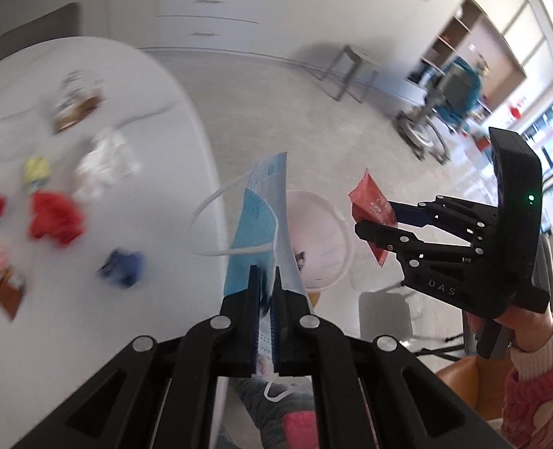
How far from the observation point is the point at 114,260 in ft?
0.660

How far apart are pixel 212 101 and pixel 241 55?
0.721m

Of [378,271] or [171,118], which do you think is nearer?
[171,118]

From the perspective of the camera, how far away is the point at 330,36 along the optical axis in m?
1.569

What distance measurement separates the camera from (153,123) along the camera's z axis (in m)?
0.305

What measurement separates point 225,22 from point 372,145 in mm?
1478

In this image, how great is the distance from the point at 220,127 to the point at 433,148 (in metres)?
1.980

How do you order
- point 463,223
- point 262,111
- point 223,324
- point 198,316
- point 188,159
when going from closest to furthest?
point 223,324, point 463,223, point 198,316, point 188,159, point 262,111

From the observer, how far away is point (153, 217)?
25.6cm

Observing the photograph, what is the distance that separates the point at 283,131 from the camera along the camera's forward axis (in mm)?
1436

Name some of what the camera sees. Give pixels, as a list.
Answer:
- blue mask (263, 213)

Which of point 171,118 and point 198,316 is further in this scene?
point 171,118

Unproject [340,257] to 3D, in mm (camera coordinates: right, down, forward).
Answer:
(166, 85, 613)

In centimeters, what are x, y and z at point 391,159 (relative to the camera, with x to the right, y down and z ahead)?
(87.8, -48.5, 168.5)

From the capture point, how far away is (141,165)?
0.900ft

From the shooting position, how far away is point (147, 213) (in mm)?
255

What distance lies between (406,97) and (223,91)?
6.840 ft

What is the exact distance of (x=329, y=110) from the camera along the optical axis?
5.538 ft
